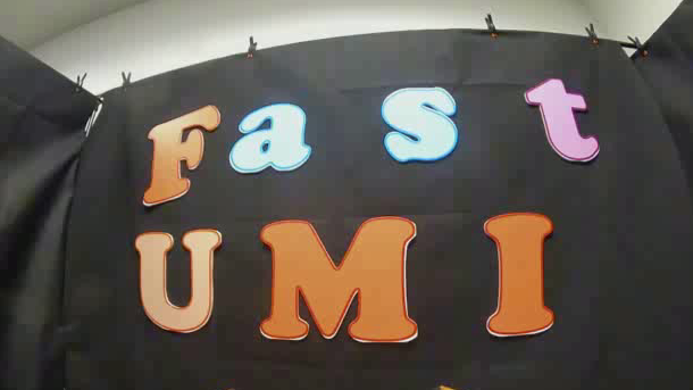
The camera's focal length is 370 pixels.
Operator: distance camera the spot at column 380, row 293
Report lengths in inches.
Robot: roughly 30.8 in
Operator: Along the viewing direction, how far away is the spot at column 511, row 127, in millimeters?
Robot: roughly 889 mm
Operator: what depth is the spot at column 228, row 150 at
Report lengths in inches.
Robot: roughly 40.1 in
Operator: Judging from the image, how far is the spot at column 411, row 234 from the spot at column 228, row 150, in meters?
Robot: roughly 0.574 m
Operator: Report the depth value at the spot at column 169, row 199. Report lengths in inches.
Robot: roughly 39.3 in
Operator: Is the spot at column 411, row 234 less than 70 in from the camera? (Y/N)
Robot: Y
